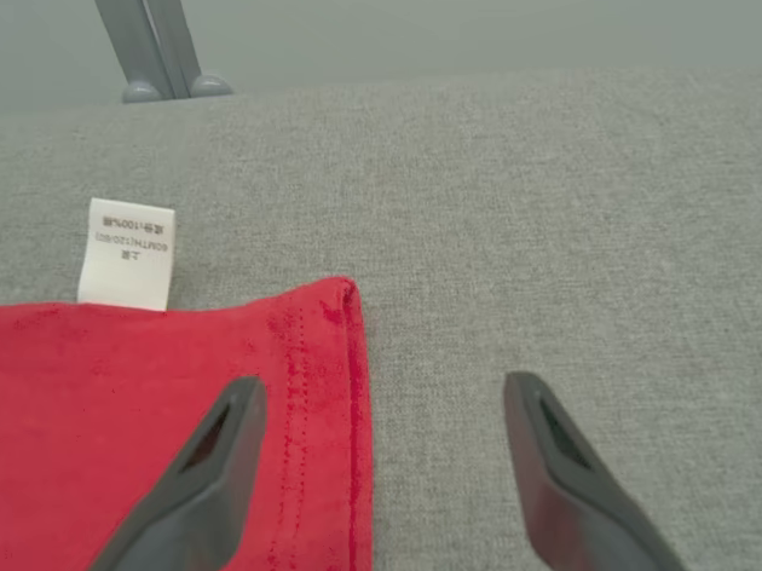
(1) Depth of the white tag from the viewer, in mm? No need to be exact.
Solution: Estimated at 183 mm.
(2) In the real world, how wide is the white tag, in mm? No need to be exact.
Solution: I'd say 26 mm.
